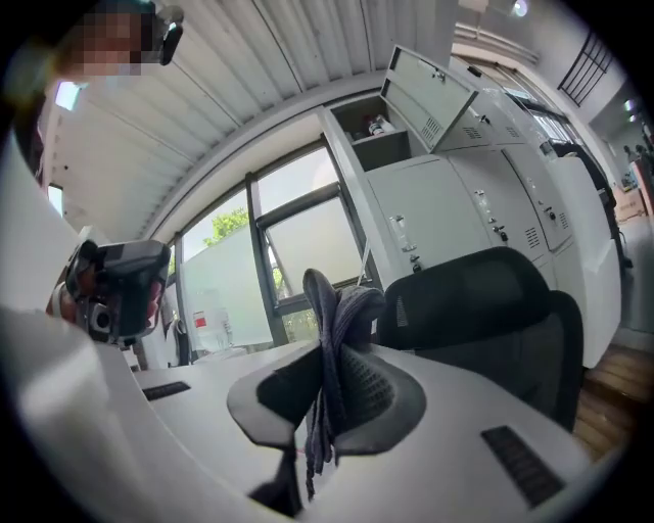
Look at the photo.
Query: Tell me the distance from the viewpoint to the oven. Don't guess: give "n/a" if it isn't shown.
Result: n/a
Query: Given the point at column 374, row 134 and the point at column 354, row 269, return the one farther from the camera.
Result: It would be the point at column 354, row 269.
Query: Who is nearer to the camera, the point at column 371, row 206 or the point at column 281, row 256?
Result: Going with the point at column 371, row 206.
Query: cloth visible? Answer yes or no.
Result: yes
